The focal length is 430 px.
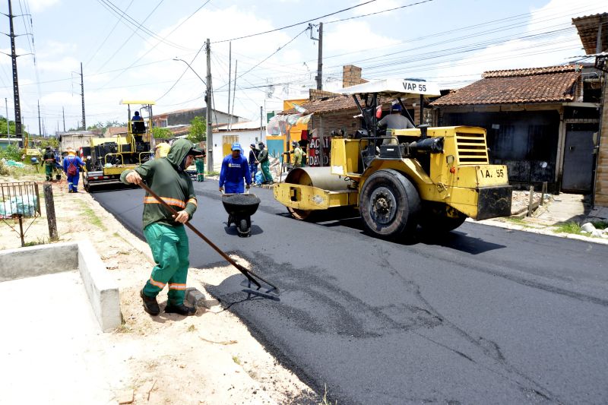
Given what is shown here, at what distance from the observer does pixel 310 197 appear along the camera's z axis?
7914 mm

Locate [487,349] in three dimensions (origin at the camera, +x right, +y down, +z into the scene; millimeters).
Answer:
(1440, 1151, 3352)

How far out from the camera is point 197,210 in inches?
380

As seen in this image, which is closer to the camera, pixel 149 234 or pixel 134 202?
pixel 149 234

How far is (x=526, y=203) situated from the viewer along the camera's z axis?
1012 centimetres

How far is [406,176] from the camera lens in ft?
21.6

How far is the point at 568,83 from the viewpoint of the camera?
13.4m

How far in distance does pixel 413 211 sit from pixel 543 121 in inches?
367

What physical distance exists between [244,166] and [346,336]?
480 cm

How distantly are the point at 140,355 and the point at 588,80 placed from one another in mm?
12935

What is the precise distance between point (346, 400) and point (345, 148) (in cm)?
539

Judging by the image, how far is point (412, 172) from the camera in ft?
21.0

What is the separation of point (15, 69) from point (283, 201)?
2731cm

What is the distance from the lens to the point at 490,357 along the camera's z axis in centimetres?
323

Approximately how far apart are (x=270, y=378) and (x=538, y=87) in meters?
14.1

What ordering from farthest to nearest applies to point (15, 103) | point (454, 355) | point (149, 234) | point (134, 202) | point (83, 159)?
1. point (15, 103)
2. point (83, 159)
3. point (134, 202)
4. point (149, 234)
5. point (454, 355)

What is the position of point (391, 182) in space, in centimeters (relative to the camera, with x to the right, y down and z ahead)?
(133, -30, 650)

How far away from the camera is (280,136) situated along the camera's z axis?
92.3 feet

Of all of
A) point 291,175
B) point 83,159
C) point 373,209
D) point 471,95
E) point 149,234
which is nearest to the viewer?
point 149,234

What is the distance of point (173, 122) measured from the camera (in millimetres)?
55344

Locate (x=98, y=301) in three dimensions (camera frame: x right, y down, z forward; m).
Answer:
(-1.73, 0.83, 3.61)

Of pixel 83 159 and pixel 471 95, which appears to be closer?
pixel 471 95

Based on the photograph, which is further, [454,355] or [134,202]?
[134,202]
